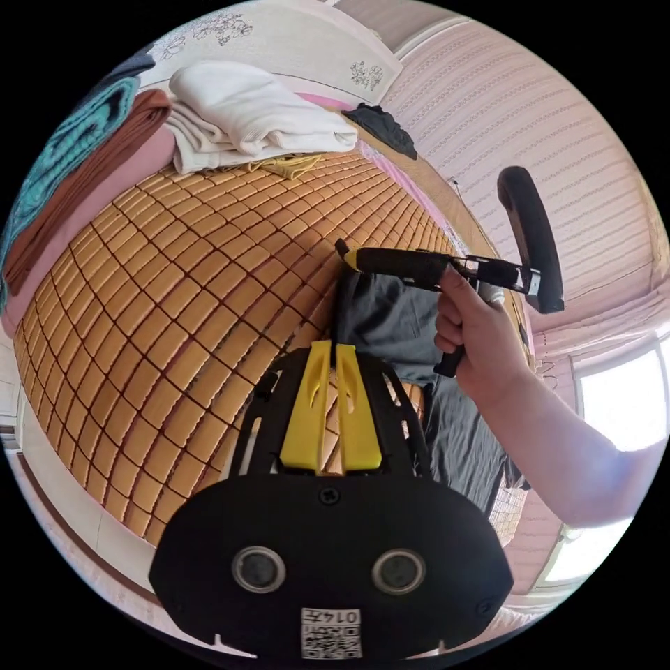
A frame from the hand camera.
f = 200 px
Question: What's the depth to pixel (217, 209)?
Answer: 167 mm

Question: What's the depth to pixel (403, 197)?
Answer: 429 mm

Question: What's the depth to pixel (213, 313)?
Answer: 147 mm

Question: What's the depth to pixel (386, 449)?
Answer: 63 mm

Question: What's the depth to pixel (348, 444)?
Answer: 65 mm

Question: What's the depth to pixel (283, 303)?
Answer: 182 mm

